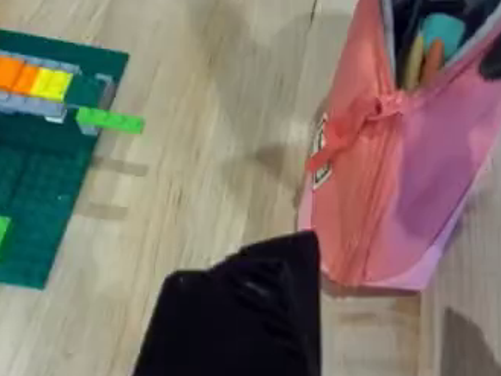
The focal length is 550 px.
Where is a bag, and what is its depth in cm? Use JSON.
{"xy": [402, 146], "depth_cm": 25.1}
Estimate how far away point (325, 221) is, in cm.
28.8
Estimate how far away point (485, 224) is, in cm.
34.0
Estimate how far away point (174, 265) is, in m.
0.30
